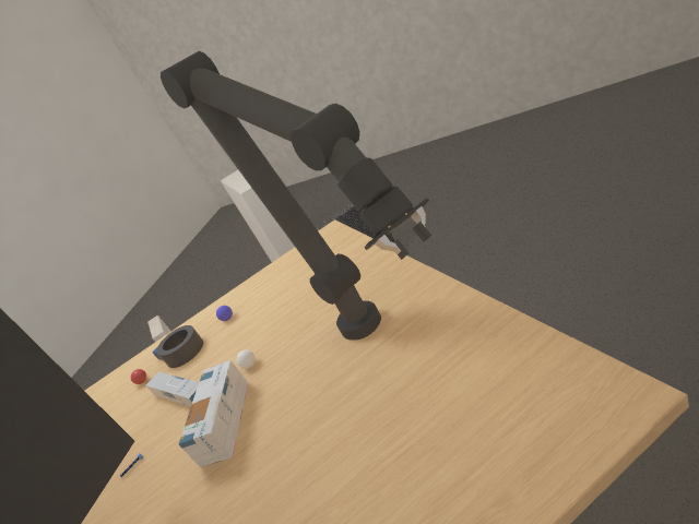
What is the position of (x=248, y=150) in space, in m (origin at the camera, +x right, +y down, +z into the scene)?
(-0.190, -0.211, 0.954)

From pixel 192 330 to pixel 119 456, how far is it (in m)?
0.47

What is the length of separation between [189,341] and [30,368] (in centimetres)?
52.8

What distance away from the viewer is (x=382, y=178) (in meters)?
0.76

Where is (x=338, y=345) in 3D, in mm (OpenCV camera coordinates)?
(-25, 183, 1108)

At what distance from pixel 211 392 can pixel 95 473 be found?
0.25m

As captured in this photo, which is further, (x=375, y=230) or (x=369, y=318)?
(x=369, y=318)

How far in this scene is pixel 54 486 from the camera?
799mm

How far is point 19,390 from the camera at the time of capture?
782mm

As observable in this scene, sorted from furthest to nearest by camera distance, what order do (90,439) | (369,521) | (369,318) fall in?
(369,318), (90,439), (369,521)

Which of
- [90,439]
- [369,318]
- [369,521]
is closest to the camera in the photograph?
[369,521]

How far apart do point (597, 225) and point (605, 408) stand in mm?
1987

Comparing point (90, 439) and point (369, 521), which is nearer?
point (369, 521)

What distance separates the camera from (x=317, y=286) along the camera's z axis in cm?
105.1

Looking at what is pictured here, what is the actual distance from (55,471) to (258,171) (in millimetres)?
604

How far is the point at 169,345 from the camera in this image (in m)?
1.38

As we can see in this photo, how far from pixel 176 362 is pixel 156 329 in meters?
1.43

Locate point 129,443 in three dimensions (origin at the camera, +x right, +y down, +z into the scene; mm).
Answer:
(-404, 334, 931)

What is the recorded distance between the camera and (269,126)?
0.82m

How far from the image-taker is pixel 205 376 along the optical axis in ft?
3.59

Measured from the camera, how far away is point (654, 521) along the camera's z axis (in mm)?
1373

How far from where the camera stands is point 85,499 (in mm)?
839
